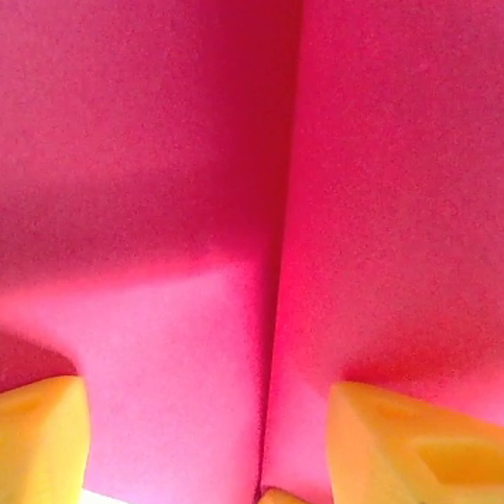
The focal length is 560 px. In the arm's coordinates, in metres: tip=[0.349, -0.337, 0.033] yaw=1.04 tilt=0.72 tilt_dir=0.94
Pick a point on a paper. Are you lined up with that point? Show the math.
Paper: pixel (115, 140)
Going straight down, the gripper lands at: (189, 386)
Offset right in the picture ≈ -0.007 m
Offset up in the picture ≈ 0.047 m
Picture right, in the arm's axes = (cos(yaw), sin(yaw)) = (cos(1.04), sin(1.04)) = (0.506, 0.862)
Picture up, in the arm's axes = (-sin(yaw), cos(yaw)) = (-0.862, 0.506)
Move = offset right * picture right + offset up * picture up = -0.007 * (0.506, 0.862) + 0.047 * (-0.862, 0.506) = (-0.044, 0.018) m
New position = tip + move = (0.349, -0.337) + (-0.044, 0.018) = (0.305, -0.319) m
Length of the move = sqrt((-0.044)^2 + 0.018^2) = 0.048 m
Lined up (within 0.02 m)? 0.048 >= 0.02, so no
